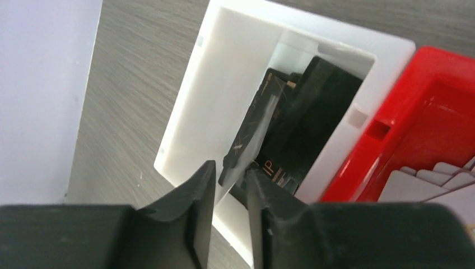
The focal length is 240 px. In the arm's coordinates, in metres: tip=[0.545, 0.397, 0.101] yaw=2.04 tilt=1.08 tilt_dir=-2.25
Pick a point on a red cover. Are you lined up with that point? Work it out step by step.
Red cover: pixel (419, 133)
Spot straight below the gripper: (274, 163)
Error right in the image ~ 0.096 m
Error up in the image ~ 0.021 m
Image right, in the arm's axes = (cos(yaw), sin(yaw)) = (cos(2.04), sin(2.04)) = (-0.452, 0.892)
Image up, in the arm's axes = (-sin(yaw), cos(yaw)) = (-0.892, -0.452)
Move = error right * image right + error up * image up = 0.096 * (-0.452, 0.892) + 0.021 * (-0.892, -0.452) = (-0.062, 0.076) m
New position = tip + move = (0.545, 0.397) + (-0.062, 0.076) = (0.483, 0.473) m
Length of the move = sqrt((-0.062)**2 + 0.076**2) = 0.098 m
Lined up (within 0.02 m)? 0.098 >= 0.02, so no
